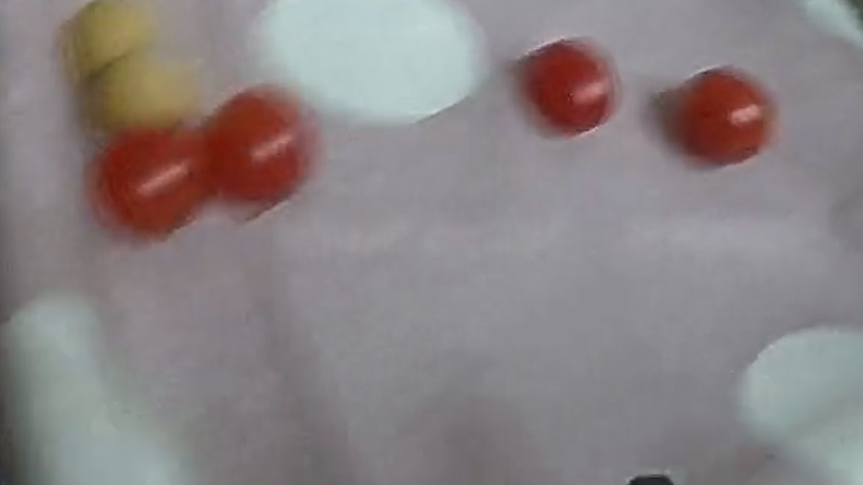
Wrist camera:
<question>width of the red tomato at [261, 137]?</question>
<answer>Close to 2.6 cm.</answer>
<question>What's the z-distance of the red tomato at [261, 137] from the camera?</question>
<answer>Maybe 22.4 cm.</answer>
